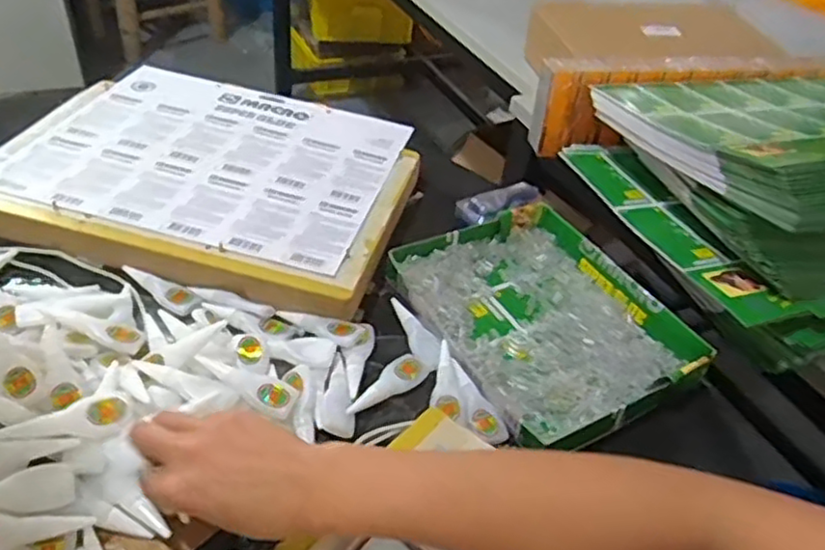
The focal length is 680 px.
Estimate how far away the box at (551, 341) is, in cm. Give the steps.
Edge pixels: (456, 229), (618, 430)
Physical span ≈ 24.9 cm
Span in the image = √((618 - 456)² + (430 - 229)²) = 258 px
Distance from the camera = focal length · physical span / span in the image = 680 · 24.9 / 258 = 65.6 cm
